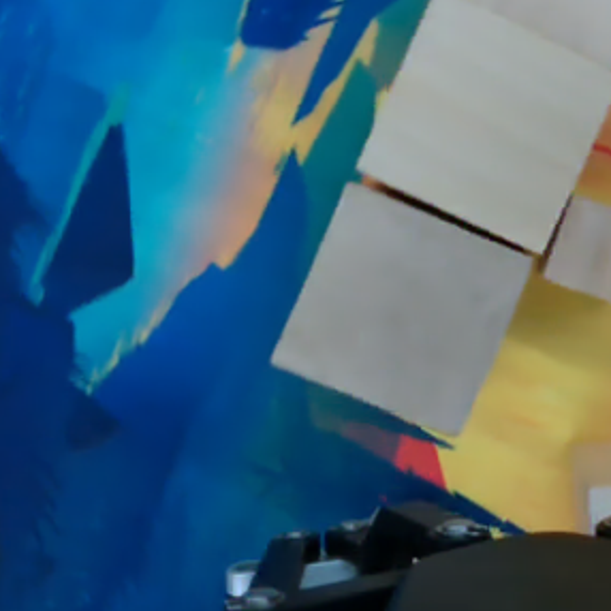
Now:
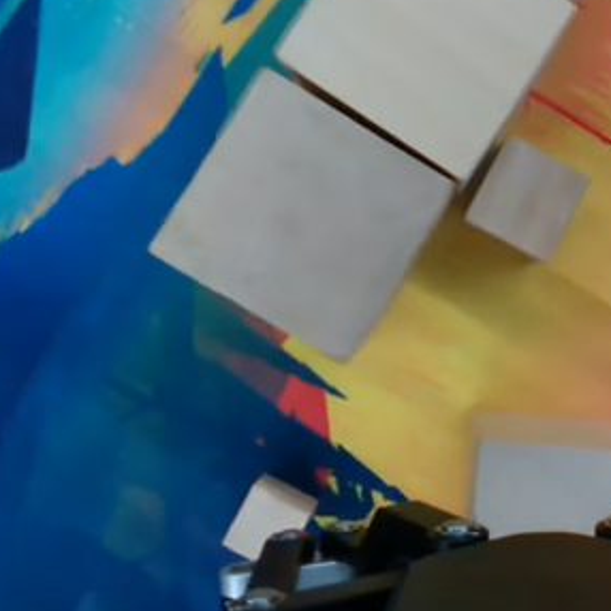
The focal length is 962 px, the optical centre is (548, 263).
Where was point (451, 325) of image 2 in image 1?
[542, 370]
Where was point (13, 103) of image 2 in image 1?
[115, 228]
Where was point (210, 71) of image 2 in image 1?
[288, 171]
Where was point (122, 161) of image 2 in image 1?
[222, 265]
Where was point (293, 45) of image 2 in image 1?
[372, 156]
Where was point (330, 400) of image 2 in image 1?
[440, 451]
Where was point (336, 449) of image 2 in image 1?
[452, 495]
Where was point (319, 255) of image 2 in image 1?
[421, 344]
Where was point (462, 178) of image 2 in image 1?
[539, 252]
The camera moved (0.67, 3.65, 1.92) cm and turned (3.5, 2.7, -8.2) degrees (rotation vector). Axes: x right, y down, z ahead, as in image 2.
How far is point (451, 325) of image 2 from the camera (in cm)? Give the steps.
Match in image 1: (542, 370)
Lens distortion: small
Without the rotation = (542, 370) rotated by (-3.5, -2.7, 8.2) degrees = (477, 425)
Disparity in y = 425 - 325 = 100 px
Pixels from centre = 425 - 263 = 162 px
Depth = (focal length · move down - pixels from centre · move ahead) / disparity = (962 · 3.65 - 162 · 1.92) / 100 = (3511.3 - 311.04) / 100 = 3200.26 / 100 = 32.0 cm
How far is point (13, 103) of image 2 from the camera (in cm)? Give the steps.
Match in image 1: (115, 228)
Lens distortion: small
Without the rotation = (115, 228) rotated by (-3.5, -2.7, 8.2) degrees = (66, 221)
Disparity in y = 221 - 103 = 118 px
Pixels from centre = 221 - 263 = -42 px
Depth = (focal length · move down - pixels from centre · move ahead) / disparity = (962 · 3.65 - (-42) · 1.92) / 118 = (3511.3 - (-80.64)) / 118 = 3591.94 / 118 = 30.4 cm
